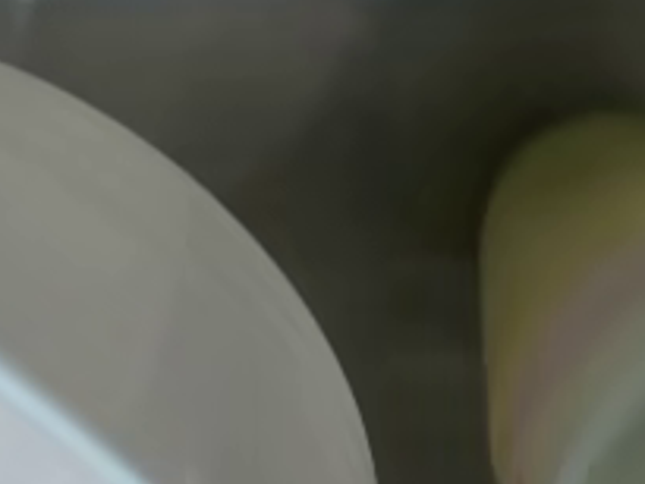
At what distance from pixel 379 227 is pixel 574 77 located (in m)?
0.057

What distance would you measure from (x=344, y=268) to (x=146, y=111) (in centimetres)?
5.9

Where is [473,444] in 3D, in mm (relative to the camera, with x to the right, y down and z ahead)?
(40, 53, 266)

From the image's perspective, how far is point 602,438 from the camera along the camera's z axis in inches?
5.02

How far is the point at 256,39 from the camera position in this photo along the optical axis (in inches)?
8.95

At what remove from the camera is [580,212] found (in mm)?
173

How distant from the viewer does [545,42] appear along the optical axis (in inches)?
8.98

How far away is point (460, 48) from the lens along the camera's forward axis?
0.750ft

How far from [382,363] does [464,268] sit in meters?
0.032

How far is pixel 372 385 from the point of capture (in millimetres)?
258

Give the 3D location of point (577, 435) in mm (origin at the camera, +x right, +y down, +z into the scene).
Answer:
(33, 25, 129)

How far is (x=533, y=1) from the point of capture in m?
0.225

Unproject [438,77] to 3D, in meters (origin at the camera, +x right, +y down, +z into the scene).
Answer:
(0.027, -0.038, 0.231)

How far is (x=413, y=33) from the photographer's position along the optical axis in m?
0.227

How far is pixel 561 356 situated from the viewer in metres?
0.142

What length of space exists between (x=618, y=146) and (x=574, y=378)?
79 mm
